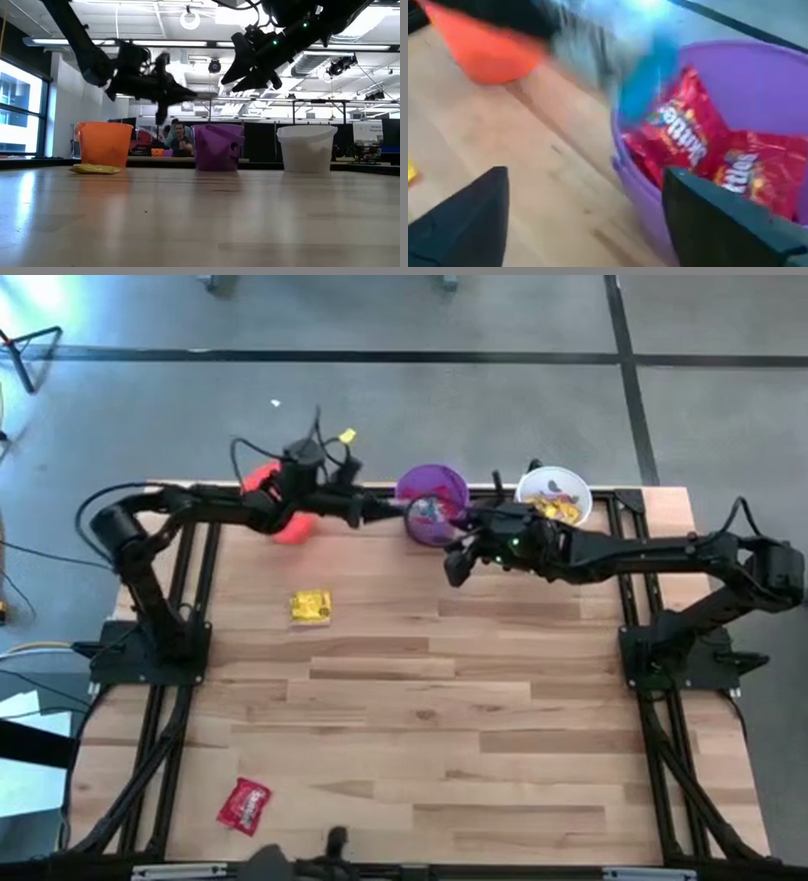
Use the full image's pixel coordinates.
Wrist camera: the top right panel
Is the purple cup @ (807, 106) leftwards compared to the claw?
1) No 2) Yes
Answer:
1)
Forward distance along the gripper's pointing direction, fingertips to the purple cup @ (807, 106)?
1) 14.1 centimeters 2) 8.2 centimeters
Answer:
1)
